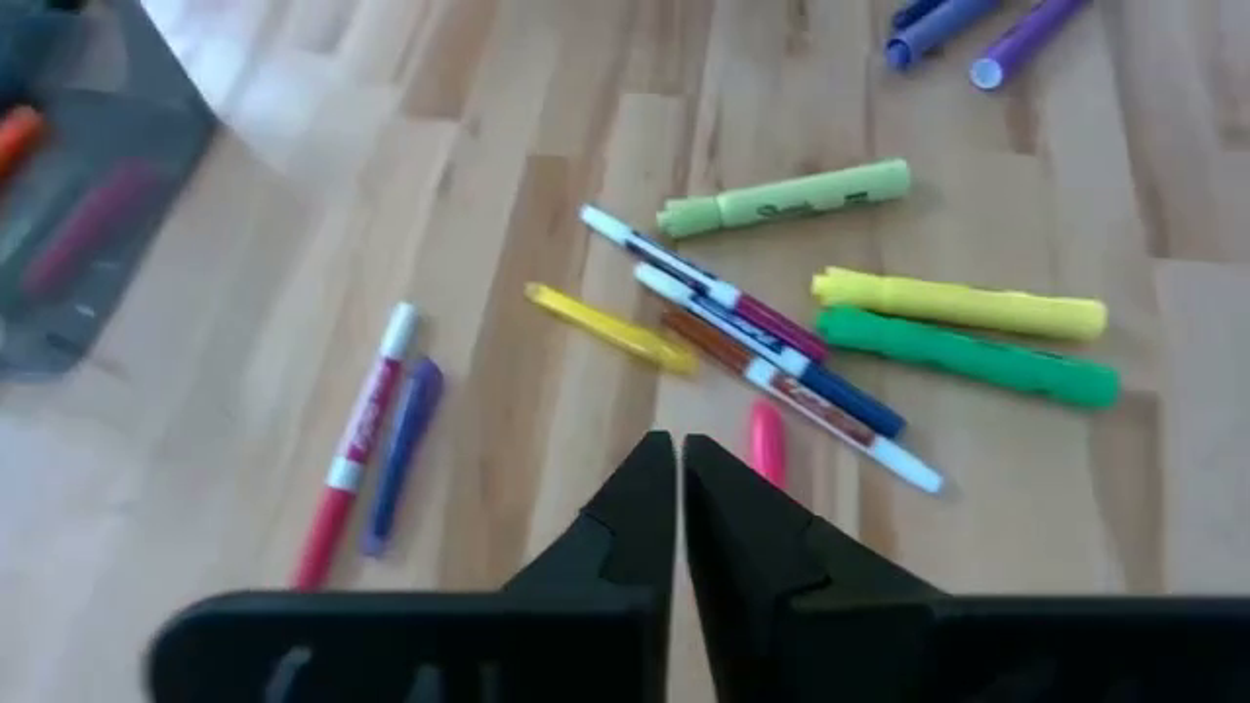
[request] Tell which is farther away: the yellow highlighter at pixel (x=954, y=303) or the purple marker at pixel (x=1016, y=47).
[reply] The purple marker
